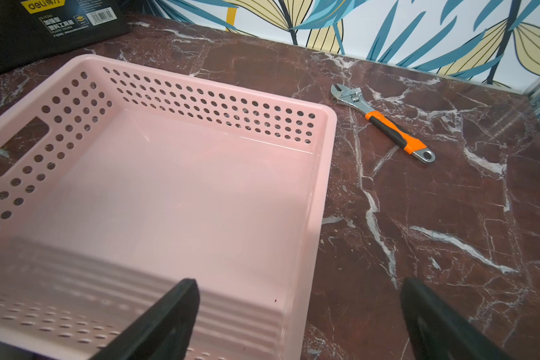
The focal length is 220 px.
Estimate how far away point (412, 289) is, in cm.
8.8
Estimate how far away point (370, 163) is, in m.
0.33
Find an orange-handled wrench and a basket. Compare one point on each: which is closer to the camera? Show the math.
Orange-handled wrench: pixel (346, 96), depth ≈ 37.8 cm
Basket: pixel (162, 179), depth ≈ 28.6 cm
Comparison: 28.6 < 37.8
Closer: basket
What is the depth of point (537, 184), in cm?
32.8
